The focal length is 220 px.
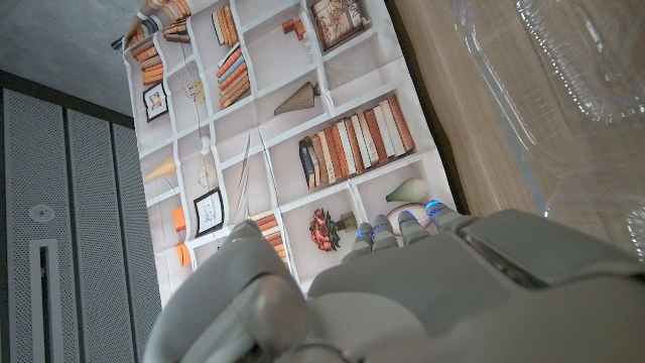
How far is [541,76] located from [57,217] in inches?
63.85

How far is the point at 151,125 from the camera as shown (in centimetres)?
73.4

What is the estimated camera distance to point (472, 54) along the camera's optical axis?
7.56 inches

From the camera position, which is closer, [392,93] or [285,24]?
[392,93]

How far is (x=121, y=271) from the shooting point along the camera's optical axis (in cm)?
117.1

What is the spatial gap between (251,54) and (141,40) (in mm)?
457

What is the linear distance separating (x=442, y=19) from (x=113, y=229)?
161.7 cm

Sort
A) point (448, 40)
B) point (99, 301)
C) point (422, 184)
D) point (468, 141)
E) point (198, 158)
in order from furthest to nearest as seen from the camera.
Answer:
point (99, 301), point (198, 158), point (422, 184), point (468, 141), point (448, 40)

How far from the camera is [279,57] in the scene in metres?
0.625

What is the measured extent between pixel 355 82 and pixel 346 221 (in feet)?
0.999

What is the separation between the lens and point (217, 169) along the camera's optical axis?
2.087ft

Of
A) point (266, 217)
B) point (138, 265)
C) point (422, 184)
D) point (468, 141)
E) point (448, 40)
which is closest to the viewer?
point (448, 40)

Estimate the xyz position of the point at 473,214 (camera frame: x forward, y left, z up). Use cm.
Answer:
(44.6, -29.9, -4.0)

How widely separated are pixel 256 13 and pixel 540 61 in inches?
27.96

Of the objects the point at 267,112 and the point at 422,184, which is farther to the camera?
the point at 267,112

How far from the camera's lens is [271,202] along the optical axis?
0.571 metres

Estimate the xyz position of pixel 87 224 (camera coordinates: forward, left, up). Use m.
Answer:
(1.103, 1.167, -0.144)

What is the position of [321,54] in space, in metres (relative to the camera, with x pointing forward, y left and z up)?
(0.584, 0.004, 0.330)

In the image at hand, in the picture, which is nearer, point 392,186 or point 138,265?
point 392,186

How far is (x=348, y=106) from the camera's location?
53.5 cm

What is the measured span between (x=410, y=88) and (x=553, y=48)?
35.0 cm

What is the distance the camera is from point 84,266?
104.5 cm

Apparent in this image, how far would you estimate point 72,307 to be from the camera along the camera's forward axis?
3.175ft
